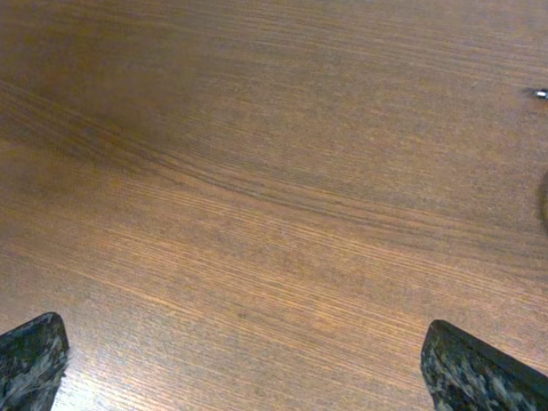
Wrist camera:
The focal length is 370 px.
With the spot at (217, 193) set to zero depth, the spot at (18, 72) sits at 7.3 centimetres.
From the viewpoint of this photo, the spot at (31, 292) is 31.4 centimetres away.
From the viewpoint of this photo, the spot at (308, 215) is 31.8 centimetres away.
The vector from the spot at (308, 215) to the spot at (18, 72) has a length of 37.0 centimetres.
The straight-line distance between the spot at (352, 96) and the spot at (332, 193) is 10.1 centimetres.
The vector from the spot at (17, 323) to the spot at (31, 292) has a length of 2.7 centimetres.
